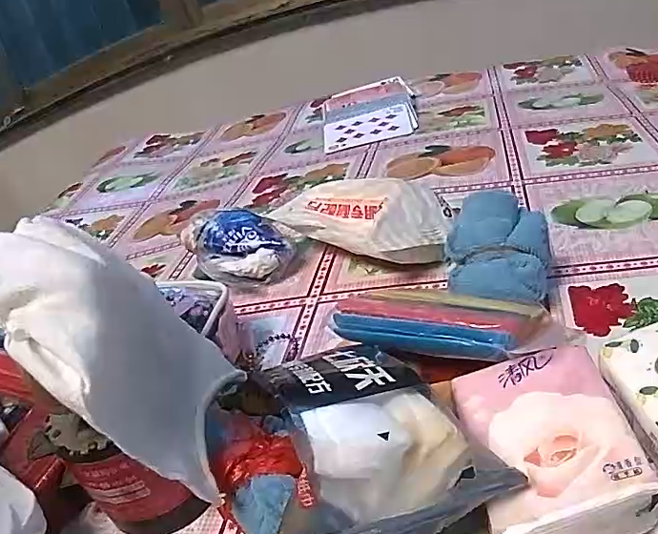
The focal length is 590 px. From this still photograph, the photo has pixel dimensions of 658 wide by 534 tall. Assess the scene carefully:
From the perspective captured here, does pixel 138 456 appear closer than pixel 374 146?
Yes

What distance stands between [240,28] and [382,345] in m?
1.353

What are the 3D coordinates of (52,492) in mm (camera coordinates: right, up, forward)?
(-126, -96, 230)

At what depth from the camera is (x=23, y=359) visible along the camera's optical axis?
164 mm

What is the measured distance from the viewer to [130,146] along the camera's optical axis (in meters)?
0.813

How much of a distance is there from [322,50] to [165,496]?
134.8cm

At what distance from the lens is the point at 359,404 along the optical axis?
0.174 metres

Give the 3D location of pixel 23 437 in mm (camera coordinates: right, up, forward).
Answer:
(-158, -80, 262)

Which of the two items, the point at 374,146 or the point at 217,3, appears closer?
the point at 374,146

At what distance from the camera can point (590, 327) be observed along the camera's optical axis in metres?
0.250

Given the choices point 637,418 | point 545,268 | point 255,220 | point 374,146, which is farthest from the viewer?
point 374,146

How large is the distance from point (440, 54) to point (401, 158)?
0.968 meters

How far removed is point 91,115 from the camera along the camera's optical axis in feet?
5.219

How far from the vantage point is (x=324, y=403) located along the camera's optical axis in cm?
17.7

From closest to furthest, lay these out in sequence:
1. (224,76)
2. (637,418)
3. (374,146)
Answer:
(637,418)
(374,146)
(224,76)

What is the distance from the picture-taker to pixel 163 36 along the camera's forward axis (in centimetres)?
155.3

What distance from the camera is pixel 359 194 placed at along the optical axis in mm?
352

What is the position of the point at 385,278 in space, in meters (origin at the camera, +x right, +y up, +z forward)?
(0.032, -0.007, 0.334)

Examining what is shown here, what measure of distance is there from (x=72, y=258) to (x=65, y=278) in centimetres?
1.1

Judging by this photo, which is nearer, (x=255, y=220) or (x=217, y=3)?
(x=255, y=220)

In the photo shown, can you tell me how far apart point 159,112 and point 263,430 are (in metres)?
1.495

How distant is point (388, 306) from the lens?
25.1 cm

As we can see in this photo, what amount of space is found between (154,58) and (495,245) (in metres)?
1.438
